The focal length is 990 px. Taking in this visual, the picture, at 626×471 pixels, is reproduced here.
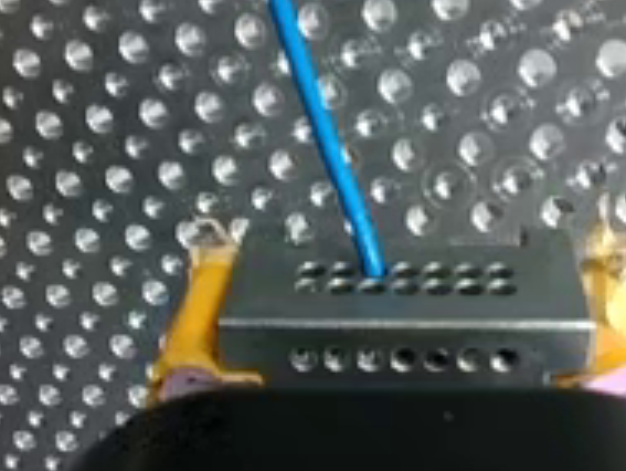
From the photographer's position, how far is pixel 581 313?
109 mm

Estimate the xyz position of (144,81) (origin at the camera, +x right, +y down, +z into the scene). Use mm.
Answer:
(-50, -46, 300)

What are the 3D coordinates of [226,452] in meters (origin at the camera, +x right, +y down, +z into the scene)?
(-0.007, 0.017, 0.081)

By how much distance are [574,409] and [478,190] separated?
189mm

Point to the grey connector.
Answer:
(399, 273)

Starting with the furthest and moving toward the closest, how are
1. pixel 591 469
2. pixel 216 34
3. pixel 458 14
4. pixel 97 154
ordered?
1. pixel 97 154
2. pixel 216 34
3. pixel 458 14
4. pixel 591 469

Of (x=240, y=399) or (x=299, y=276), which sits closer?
(x=240, y=399)

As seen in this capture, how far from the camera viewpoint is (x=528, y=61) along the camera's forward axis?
249mm

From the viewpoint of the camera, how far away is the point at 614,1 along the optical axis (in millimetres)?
234

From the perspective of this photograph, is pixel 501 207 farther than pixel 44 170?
No

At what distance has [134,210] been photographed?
32.2 centimetres

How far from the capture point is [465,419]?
83mm

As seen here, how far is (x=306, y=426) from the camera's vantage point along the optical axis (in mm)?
83

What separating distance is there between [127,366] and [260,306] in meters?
0.248

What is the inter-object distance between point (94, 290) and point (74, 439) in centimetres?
7.2

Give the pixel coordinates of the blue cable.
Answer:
(279,18)

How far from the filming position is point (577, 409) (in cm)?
8.3

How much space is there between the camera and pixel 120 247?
0.331m
